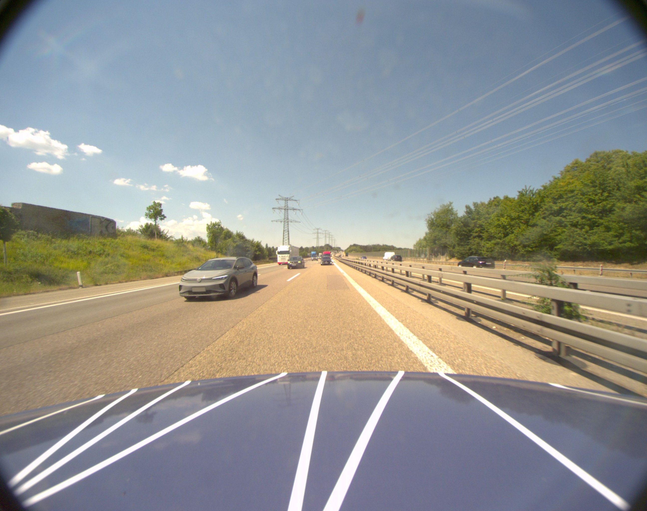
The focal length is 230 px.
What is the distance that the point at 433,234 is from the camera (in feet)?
179

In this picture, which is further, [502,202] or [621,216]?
[502,202]

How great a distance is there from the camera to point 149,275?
19.7 meters

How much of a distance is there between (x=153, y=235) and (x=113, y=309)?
3599 centimetres

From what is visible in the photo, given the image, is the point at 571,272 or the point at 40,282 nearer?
the point at 40,282

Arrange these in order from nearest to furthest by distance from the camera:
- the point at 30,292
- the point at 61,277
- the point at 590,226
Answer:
1. the point at 30,292
2. the point at 61,277
3. the point at 590,226

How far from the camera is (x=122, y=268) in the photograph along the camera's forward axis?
839 inches

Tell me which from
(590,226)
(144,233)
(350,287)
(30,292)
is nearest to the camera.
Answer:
(350,287)

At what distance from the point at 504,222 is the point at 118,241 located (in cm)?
5228

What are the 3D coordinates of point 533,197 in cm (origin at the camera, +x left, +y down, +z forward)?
(-3114, -894, 3395)

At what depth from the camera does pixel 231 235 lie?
2261 inches

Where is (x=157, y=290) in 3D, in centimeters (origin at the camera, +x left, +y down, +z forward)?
(934, 182, 1269)

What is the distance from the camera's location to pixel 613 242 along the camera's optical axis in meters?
23.6

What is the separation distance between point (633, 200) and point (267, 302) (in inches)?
1578

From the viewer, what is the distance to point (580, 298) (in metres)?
5.14

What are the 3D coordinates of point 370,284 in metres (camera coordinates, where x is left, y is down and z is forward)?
(-2.45, 1.46, 12.31)

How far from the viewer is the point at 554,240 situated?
96.3ft

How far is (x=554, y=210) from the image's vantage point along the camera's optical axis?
3109 centimetres

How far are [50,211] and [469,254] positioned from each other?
192ft

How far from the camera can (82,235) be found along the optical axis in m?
22.2

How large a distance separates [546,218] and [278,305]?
42025 millimetres

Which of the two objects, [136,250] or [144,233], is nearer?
[136,250]

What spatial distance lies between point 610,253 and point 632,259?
5.85 feet
